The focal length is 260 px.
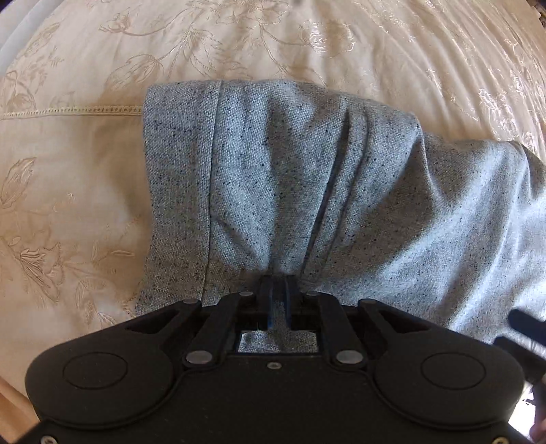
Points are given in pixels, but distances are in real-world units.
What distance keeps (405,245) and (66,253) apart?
0.238 metres

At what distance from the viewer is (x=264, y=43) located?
169 mm

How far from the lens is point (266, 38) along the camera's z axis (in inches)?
6.67

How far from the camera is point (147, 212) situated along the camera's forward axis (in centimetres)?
15.0

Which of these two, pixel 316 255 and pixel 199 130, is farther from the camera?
pixel 316 255

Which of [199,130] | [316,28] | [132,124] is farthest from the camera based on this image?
[316,28]

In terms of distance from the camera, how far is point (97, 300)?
0.456 ft

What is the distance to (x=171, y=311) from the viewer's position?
88 mm

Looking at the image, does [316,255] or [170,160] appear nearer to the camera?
[170,160]

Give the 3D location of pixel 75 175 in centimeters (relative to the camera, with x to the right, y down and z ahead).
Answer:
(-14.7, -3.6, 14.1)

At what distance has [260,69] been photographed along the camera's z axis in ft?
0.545

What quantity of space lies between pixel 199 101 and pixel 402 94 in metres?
0.171

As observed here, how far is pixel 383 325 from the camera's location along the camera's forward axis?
0.240ft

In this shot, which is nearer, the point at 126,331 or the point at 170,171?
the point at 126,331

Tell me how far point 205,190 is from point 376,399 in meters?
0.127

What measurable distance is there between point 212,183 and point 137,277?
0.265 feet

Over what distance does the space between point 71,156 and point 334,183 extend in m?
0.192

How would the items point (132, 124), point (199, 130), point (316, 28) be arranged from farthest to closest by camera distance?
point (316, 28) > point (132, 124) > point (199, 130)

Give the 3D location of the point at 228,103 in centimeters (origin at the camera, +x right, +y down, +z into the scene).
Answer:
(-2.6, -6.4, 12.3)

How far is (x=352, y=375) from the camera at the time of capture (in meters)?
0.053

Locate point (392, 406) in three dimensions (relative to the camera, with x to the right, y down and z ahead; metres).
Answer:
(0.026, 0.041, 0.042)

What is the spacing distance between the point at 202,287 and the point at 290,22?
22.8 cm

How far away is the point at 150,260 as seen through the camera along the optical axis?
14.5 centimetres
